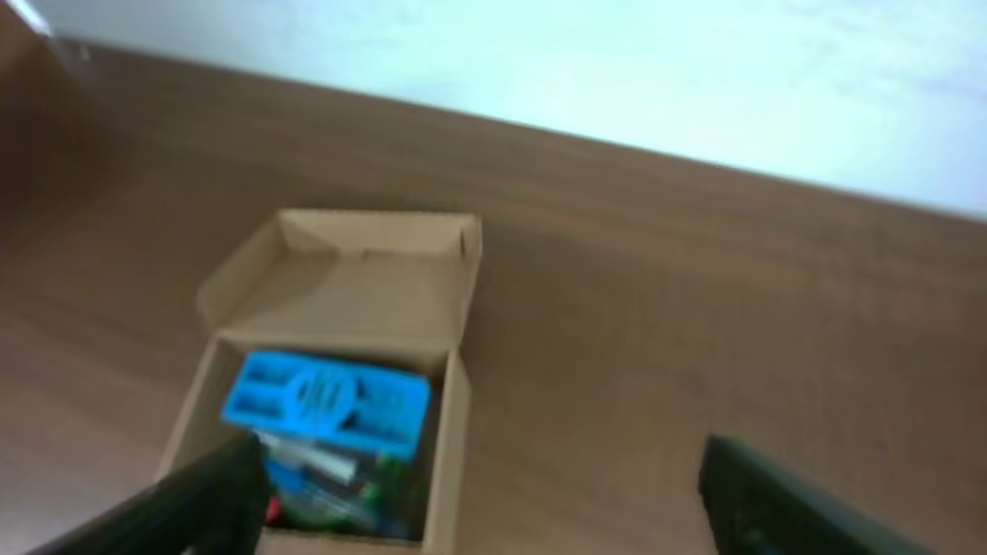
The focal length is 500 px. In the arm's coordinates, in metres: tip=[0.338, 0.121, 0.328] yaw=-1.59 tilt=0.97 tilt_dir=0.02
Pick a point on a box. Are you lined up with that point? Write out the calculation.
Box: pixel (344, 284)
Where the gripper would land if it went straight down: (519, 544)
Offset right in the picture ≈ -0.147 m
Offset up in the picture ≈ 0.199 m
Picture right, in the arm's axes = (cos(yaw), sin(yaw)) = (cos(-1.59), sin(-1.59)) = (-0.019, -1.000)
Picture up, in the arm's axes = (-sin(yaw), cos(yaw)) = (1.000, -0.019)
Move = offset right × picture right + offset up × picture up = -0.147 × (-0.019, -1.000) + 0.199 × (1.000, -0.019) = (0.202, 0.143) m
Target = tip + move = (0.338, 0.121) + (0.202, 0.143) = (0.540, 0.264) m
Distance to move = √(0.202² + 0.143²) = 0.247 m
Lined up (within 0.02 m)? 0.247 ≥ 0.02, so no
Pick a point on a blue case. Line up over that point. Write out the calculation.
Blue case: pixel (350, 406)
Where the gripper would land if it went straight down: (519, 544)
Offset right in the picture ≈ -0.113 m
Offset up in the picture ≈ 0.081 m
Picture right, in the arm's axes = (cos(yaw), sin(yaw)) = (cos(-1.59), sin(-1.59)) = (-0.019, -1.000)
Picture up, in the arm's axes = (-sin(yaw), cos(yaw)) = (1.000, -0.019)
Move = offset right × picture right + offset up × picture up = -0.113 × (-0.019, -1.000) + 0.081 × (1.000, -0.019) = (0.083, 0.111) m
Target = tip + move = (0.338, 0.121) + (0.083, 0.111) = (0.421, 0.232) m
Distance to move = √(0.083² + 0.111²) = 0.139 m
Already lined up (within 0.02 m)? 0.139 ≥ 0.02, so no
